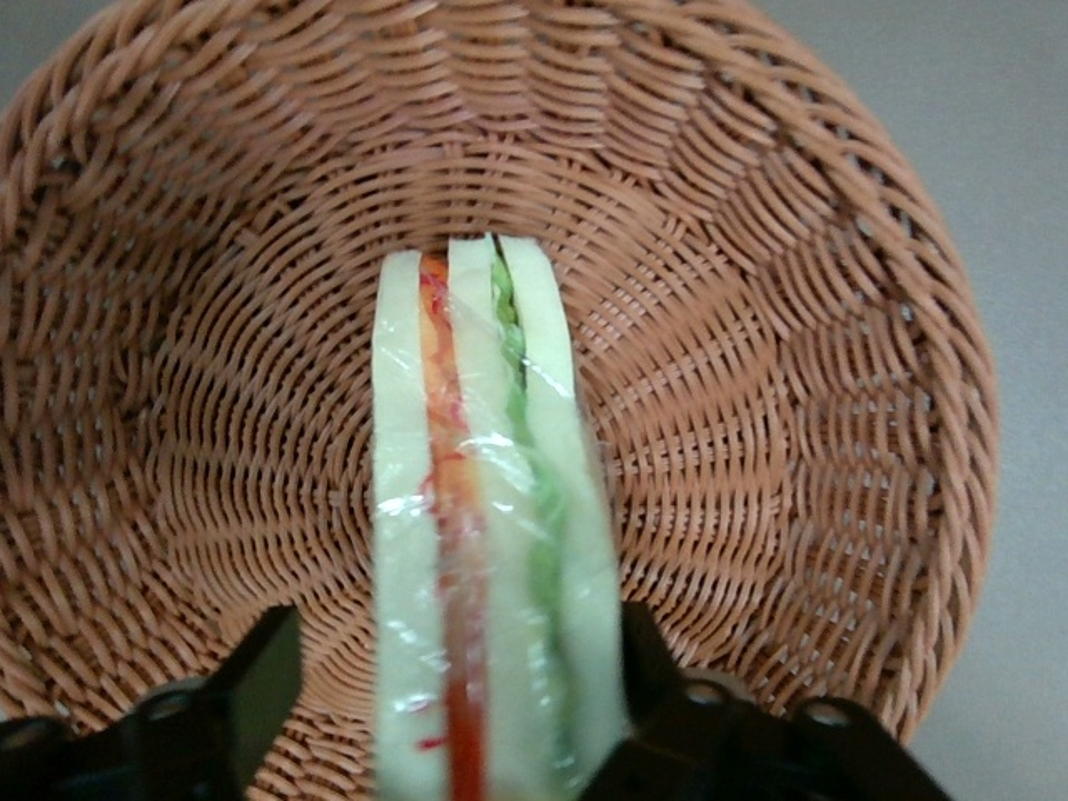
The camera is 21.4 centimetres above the tabletop.
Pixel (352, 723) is 1.6 centimetres above the tabletop.
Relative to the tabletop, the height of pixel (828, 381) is 2.5 centimetres.
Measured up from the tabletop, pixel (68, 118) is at 5.4 centimetres.
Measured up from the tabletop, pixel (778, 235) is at 3.1 centimetres.
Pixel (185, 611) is 1.6 centimetres above the tabletop.
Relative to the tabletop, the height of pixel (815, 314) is 2.6 centimetres.
